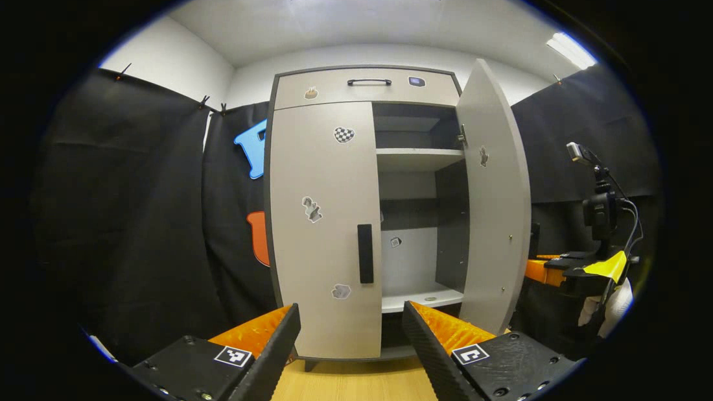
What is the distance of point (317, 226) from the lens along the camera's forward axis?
1.479 ft

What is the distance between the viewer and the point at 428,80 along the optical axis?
47.5cm

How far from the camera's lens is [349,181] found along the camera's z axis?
45.8cm

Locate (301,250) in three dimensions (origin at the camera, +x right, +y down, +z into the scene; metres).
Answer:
(-0.127, 0.129, 0.447)

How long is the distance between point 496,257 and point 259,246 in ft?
3.119

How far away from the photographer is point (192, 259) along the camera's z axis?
0.721 meters

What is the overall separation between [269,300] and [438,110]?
1.162 m

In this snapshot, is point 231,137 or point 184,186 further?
point 231,137

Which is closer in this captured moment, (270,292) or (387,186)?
(387,186)

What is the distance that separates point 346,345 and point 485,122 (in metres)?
0.724

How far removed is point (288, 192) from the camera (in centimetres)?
45.1

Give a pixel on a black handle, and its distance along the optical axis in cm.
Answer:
[364, 254], 41.7 cm

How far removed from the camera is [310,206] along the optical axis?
45.2 cm

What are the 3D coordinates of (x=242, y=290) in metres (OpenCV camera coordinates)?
(-0.604, 0.523, 0.872)

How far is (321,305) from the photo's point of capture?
1.461 feet

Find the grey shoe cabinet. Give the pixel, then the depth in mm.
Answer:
(304, 87), 471 mm

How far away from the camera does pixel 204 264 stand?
30.88 inches

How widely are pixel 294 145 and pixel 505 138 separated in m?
0.450

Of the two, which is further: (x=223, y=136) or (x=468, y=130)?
(x=223, y=136)
